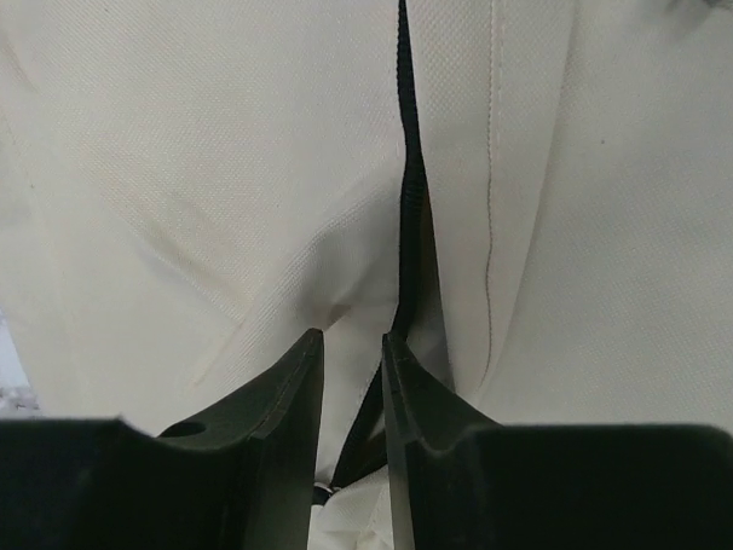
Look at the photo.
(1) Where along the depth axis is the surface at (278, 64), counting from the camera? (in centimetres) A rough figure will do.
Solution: That's 13 centimetres.
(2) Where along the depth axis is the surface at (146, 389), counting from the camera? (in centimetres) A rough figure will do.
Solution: That's 21 centimetres.
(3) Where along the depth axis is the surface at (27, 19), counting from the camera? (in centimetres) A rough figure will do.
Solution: That's 14 centimetres.
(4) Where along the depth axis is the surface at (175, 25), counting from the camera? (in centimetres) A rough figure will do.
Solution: That's 13 centimetres.
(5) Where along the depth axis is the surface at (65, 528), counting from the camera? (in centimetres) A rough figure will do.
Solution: That's 3 centimetres.
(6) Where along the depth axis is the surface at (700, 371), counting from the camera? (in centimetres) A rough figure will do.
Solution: That's 14 centimetres.
